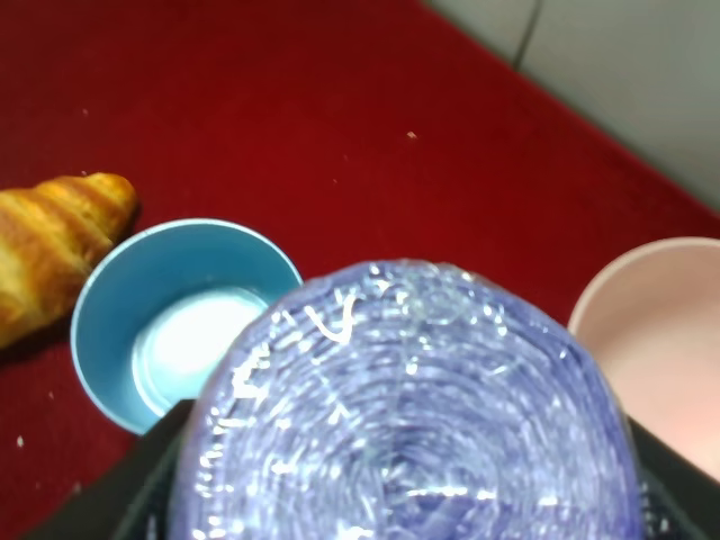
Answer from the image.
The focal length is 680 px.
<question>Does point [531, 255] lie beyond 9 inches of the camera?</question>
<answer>yes</answer>
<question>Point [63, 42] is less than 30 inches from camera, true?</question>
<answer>yes</answer>
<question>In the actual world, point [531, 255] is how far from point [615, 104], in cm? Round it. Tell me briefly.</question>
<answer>Measured in 3D, the distance from point [531, 255] to point [615, 104] is 12 centimeters.</answer>
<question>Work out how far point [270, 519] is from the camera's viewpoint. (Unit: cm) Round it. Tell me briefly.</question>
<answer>The estimated depth of point [270, 519] from the camera is 8 centimeters.</answer>
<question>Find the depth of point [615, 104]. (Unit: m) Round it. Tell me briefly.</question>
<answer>In this image, the depth of point [615, 104] is roughly 0.45 meters.</answer>
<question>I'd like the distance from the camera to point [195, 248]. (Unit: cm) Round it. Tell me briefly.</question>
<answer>Point [195, 248] sits 37 centimeters from the camera.</answer>
